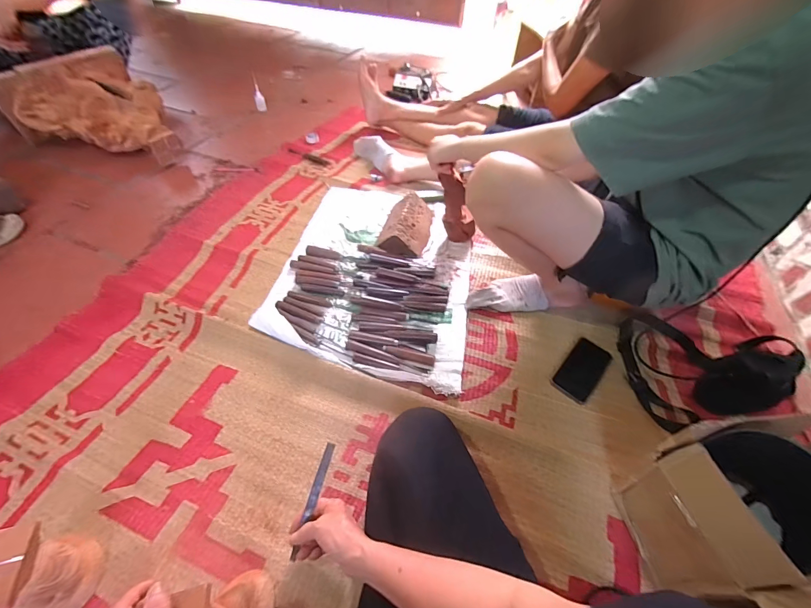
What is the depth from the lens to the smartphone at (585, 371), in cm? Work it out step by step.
Edge pixels: (598, 346), (565, 395)
Physical span parallel to the image plane ≈ 12.6 cm
Span in the image = √((598 - 565)² + (395 - 346)²) = 59 px
Focal length ≈ 350 px
Depth = focal length × physical span / span in the image = 350 × 12.6 / 59 = 74.7 cm
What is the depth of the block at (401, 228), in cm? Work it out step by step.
Edge pixels: (416, 193), (389, 253)
Physical span parallel to the image plane ≈ 18.6 cm
Span in the image = √((416 - 389)² + (253 - 193)²) = 66 px
Depth = focal length × physical span / span in the image = 350 × 18.6 / 66 = 98.6 cm
